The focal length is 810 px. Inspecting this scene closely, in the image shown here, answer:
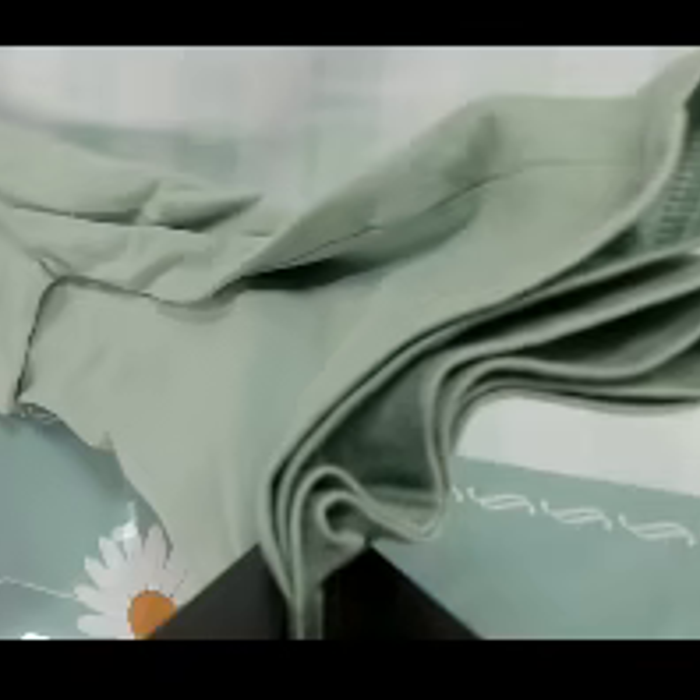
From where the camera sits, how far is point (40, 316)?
1.535 ft

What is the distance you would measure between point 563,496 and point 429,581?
81 millimetres

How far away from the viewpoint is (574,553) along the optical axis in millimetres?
382

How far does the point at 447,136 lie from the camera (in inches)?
14.99

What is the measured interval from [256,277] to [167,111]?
105 millimetres

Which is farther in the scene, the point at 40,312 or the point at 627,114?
the point at 40,312

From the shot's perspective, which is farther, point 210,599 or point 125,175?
point 125,175

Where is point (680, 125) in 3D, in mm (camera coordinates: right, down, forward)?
(136, -92, 350)

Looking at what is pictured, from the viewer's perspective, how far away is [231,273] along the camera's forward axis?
419 millimetres

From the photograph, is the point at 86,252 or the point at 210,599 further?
the point at 86,252

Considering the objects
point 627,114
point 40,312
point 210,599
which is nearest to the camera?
point 210,599

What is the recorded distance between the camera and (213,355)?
0.422m

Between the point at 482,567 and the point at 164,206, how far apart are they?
247mm

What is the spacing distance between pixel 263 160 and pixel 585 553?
9.85 inches

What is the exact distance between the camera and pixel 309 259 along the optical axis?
1.350ft

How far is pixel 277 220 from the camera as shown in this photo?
1.367 ft

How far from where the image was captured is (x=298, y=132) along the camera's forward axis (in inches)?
16.28

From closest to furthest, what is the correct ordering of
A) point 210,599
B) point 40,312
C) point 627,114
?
point 210,599
point 627,114
point 40,312

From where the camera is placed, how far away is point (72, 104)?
459mm

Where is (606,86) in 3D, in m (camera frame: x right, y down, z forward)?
(0.110, -0.113, 0.363)

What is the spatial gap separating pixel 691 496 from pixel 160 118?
0.325 m

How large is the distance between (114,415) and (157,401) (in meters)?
0.030

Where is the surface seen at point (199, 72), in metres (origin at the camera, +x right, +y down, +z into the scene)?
(-0.079, -0.146, 0.430)
